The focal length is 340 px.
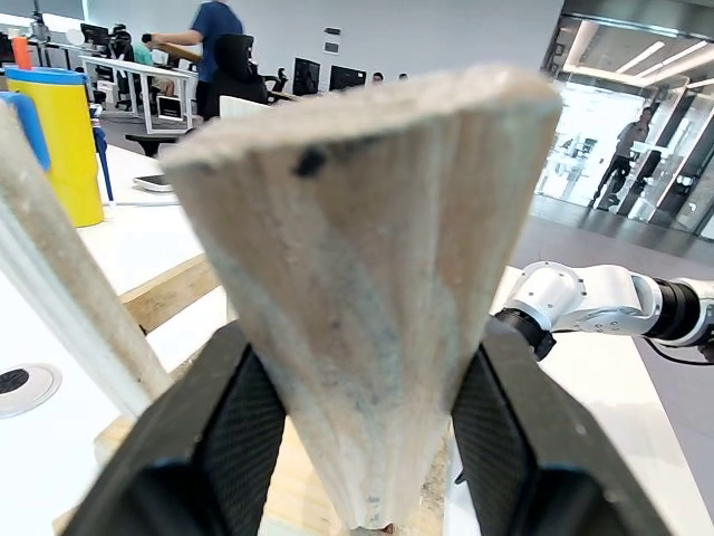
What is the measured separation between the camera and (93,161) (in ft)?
1.69

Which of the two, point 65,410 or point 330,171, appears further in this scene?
point 65,410

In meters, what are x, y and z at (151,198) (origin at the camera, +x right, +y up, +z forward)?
(-0.424, 0.188, 0.675)

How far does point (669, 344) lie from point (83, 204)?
0.79 m

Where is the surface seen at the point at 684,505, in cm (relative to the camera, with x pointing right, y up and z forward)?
(28.2, -18.7, 28.9)

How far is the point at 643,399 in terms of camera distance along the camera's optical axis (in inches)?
15.80

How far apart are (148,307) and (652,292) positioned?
1.360ft

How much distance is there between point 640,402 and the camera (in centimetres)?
39.6

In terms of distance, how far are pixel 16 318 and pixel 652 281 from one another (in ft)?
2.07

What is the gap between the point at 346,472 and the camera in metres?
0.09

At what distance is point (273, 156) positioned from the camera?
4.2 cm

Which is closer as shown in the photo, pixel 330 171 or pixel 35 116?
pixel 330 171

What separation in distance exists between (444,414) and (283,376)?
41mm

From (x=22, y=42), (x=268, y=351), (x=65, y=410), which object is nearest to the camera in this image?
(x=268, y=351)

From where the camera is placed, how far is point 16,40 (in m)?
0.41

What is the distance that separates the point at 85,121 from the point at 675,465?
83.7 cm

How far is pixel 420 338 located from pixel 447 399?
0.080 feet

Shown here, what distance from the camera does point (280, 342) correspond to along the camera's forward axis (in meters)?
0.06

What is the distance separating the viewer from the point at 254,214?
0.05m

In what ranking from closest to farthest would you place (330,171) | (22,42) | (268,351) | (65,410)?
(330,171)
(268,351)
(65,410)
(22,42)

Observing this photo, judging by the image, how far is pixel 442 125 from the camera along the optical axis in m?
0.04

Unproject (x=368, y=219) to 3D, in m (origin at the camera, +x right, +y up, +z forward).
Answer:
(0.001, 0.010, 0.046)
